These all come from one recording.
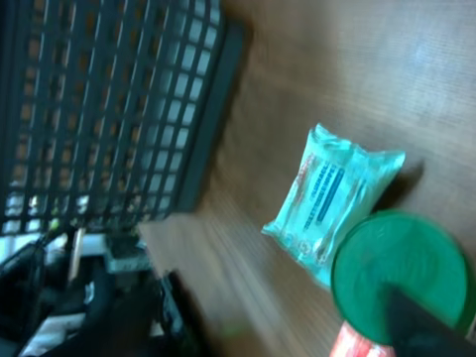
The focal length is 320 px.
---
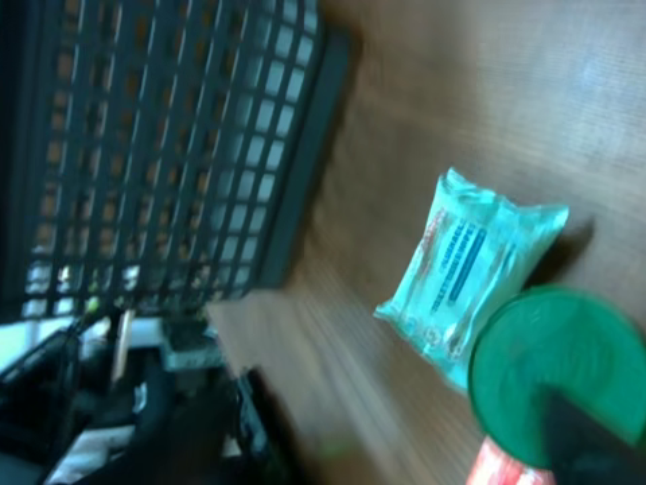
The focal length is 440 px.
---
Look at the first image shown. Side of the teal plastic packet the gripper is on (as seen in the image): left
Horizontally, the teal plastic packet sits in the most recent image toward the right.
